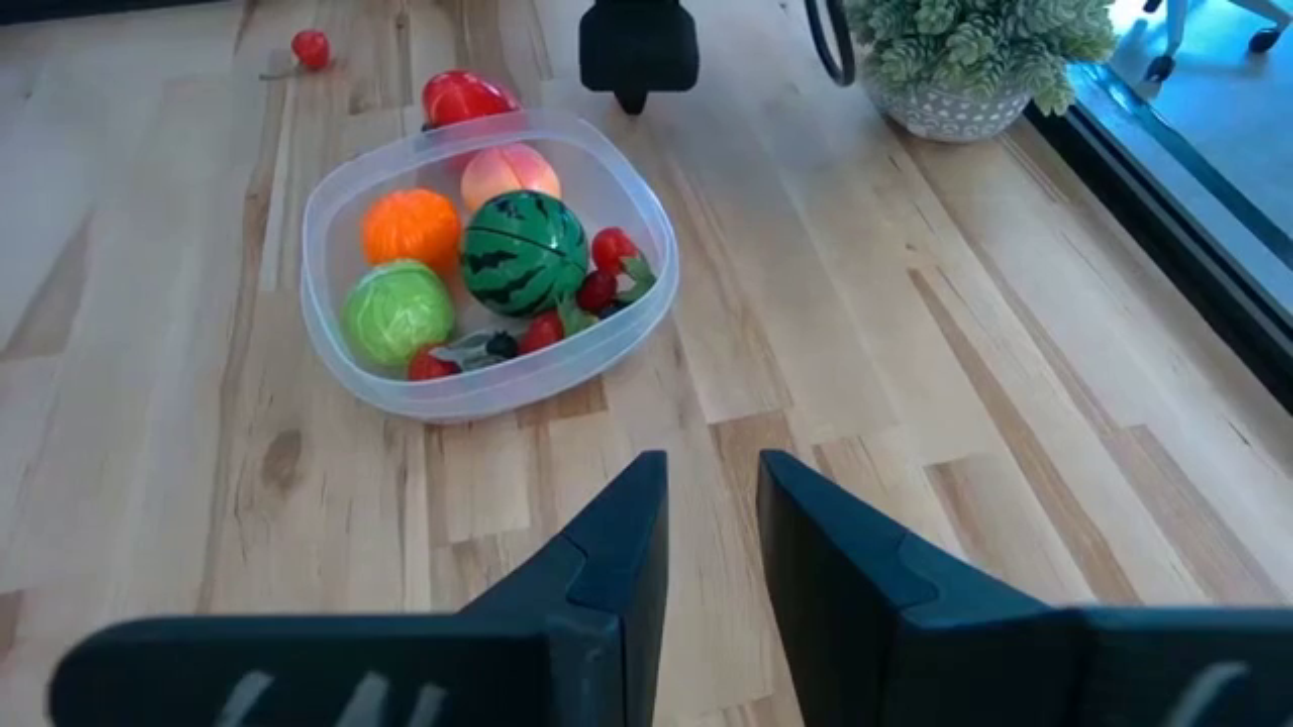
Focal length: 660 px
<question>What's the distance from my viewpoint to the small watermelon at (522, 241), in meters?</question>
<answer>Around 0.293 m.</answer>
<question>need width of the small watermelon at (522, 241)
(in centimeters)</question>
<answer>I'd say 5.6 cm.</answer>
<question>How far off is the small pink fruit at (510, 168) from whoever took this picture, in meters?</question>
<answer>About 0.335 m from the camera.</answer>
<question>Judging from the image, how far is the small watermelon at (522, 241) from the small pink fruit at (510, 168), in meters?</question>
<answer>Best guess: 0.064 m.</answer>
